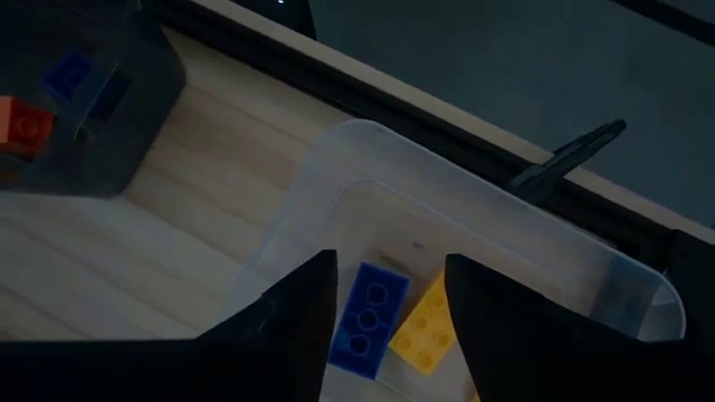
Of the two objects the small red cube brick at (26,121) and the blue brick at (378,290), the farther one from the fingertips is the small red cube brick.
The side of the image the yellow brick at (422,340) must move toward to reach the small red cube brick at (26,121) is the left.
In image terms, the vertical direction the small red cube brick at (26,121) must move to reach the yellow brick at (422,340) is down.
